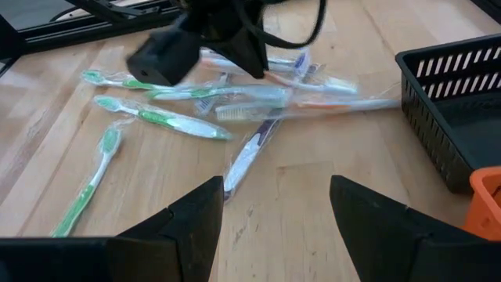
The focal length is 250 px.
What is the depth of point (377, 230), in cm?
7.3
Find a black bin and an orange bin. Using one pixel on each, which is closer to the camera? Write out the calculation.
Black bin: at (451, 71), depth ≈ 20.2 cm
Orange bin: at (482, 224), depth ≈ 12.9 cm
Compare the depths: 12.9 < 20.2
Answer: orange bin
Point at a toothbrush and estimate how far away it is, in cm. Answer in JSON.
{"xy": [176, 121], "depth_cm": 26.8}
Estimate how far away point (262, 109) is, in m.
0.263
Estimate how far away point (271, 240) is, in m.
0.181
